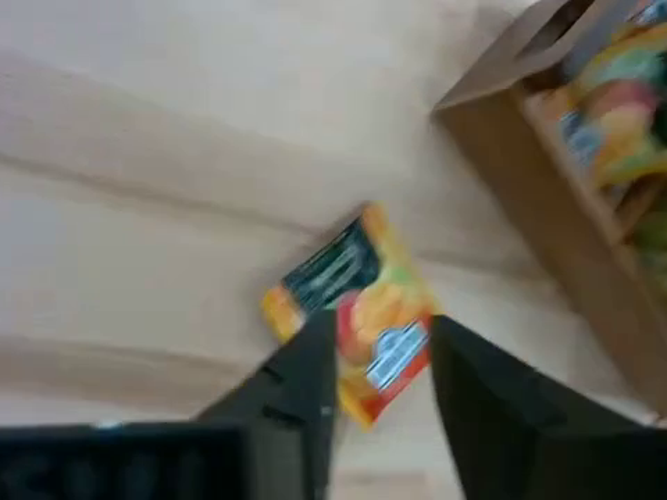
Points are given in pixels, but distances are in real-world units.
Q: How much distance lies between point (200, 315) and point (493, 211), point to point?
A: From point (200, 315) to point (493, 211) it is 14.1 centimeters.
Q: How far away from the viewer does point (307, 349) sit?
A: Seen from the camera, point (307, 349) lies at a depth of 8.3 centimeters.
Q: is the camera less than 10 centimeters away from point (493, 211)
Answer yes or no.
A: no
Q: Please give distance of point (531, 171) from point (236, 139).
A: Measured in 3D, the distance from point (531, 171) to point (236, 139) is 11.6 centimeters.
